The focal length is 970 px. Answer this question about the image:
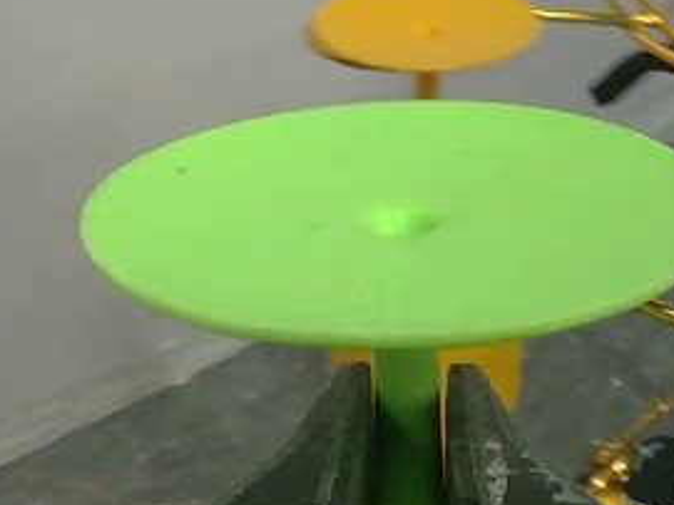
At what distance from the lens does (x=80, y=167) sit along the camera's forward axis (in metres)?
0.491

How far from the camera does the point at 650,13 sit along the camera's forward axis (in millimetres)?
358

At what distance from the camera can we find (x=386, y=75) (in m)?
0.581

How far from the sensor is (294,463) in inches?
4.09

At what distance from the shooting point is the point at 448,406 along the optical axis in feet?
0.408

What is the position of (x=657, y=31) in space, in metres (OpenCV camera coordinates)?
(0.121, -0.083, 0.356)

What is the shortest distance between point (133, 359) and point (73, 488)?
80mm

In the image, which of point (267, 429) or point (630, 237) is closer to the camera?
point (630, 237)

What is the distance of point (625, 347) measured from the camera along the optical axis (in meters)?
0.607

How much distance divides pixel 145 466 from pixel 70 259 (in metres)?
0.122

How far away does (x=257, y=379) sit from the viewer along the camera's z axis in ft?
1.951

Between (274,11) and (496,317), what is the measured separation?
438 mm

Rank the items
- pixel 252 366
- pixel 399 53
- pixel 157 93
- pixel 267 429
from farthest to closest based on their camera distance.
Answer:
pixel 252 366, pixel 267 429, pixel 157 93, pixel 399 53

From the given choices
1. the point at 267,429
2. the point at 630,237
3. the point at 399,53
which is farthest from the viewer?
the point at 267,429

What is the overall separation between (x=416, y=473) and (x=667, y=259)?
0.042m

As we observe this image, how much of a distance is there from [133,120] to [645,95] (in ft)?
1.552

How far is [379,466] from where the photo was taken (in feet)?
0.397

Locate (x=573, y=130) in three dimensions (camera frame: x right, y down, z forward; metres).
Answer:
(0.034, -0.017, 0.135)

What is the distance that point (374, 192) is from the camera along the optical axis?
0.401 ft

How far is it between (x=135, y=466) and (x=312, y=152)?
444 mm

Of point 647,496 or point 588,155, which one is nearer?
point 588,155

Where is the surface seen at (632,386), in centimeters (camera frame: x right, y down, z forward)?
(18.1, 8.2, 58.0)

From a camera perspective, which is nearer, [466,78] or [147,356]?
[147,356]
